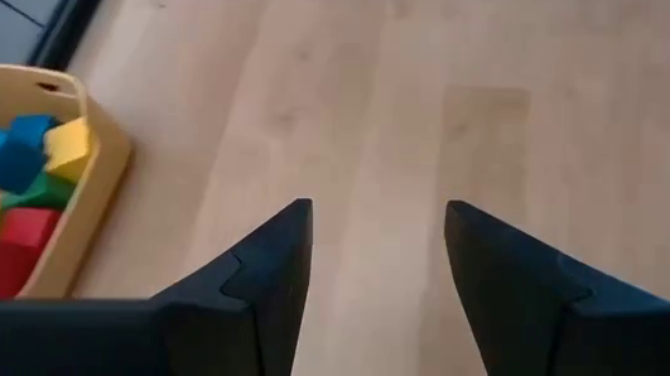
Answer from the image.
Determine if the yellow bin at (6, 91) is positioned left of the end effector. Answer yes or no.
yes
Determine if the green block is positioned left of the end effector. Answer yes or no.
yes
Tell me the distance from the camera to the yellow bin. Use millimetres.
Roughly 262 mm from the viewpoint.
How far should the fingers shift up or down, in the wrist frame, to be in line with the yellow bin in millimetres?
The yellow bin is 3 mm up.
How far should the end effector advance along its axis to be level with the green block in millimetres?
Around 126 mm to go.
